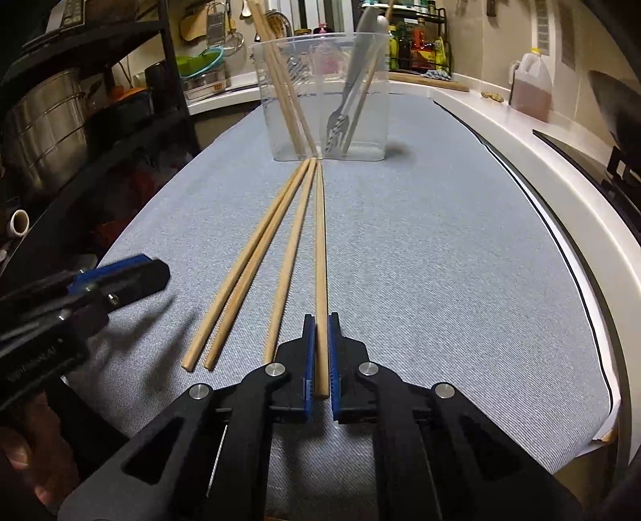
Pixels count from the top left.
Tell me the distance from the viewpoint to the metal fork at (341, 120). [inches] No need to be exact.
10
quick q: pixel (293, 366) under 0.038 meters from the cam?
no
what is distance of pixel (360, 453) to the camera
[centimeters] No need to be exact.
8
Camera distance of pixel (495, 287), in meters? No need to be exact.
0.14
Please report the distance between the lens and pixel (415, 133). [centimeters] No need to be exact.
33
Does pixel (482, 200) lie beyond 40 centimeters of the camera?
no
